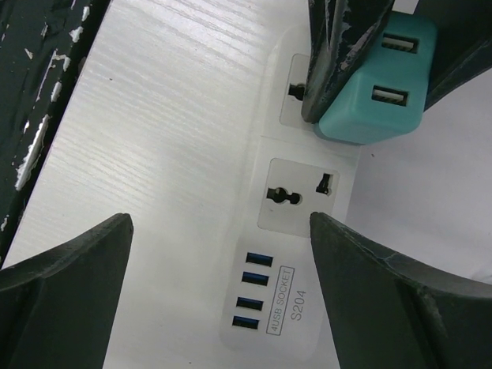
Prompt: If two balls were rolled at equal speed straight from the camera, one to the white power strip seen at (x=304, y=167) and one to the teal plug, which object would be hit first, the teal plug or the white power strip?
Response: the teal plug

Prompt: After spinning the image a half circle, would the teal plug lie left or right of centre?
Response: left

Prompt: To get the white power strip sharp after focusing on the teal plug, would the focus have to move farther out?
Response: yes

